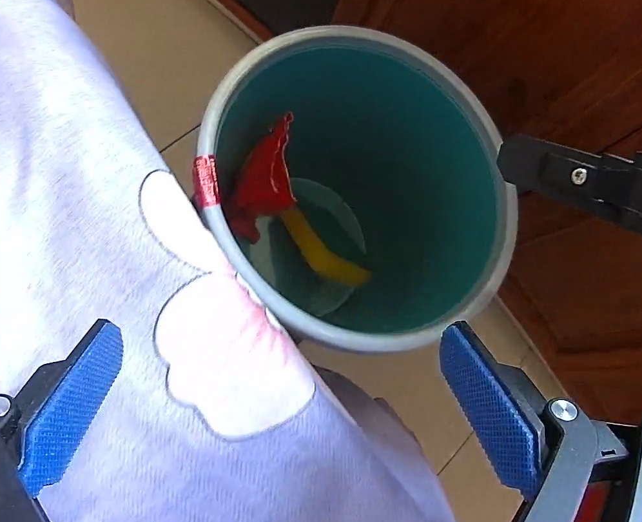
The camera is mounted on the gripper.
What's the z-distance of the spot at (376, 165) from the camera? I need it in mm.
The depth is 409 millimeters.
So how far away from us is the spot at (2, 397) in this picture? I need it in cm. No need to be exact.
It's 6 centimeters away.
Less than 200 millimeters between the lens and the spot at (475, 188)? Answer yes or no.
No
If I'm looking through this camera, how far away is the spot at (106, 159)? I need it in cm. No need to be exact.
15 centimeters.
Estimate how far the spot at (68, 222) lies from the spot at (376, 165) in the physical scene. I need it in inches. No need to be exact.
~13 inches
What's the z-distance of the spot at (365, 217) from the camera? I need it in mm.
490 millimeters from the camera.
